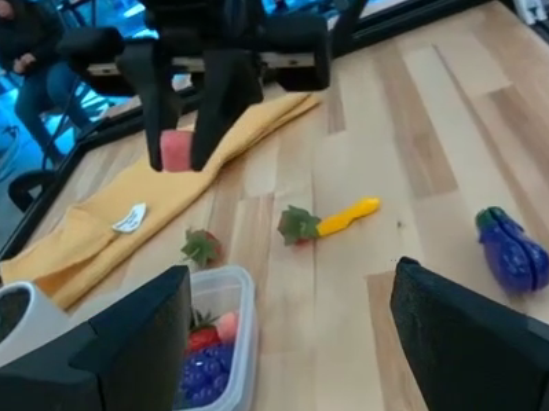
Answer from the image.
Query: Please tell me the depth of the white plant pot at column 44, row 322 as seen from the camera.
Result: Approximately 396 mm
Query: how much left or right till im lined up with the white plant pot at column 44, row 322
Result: Left: 192 mm
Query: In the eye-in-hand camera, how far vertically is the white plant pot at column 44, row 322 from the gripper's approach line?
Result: Down: 178 mm
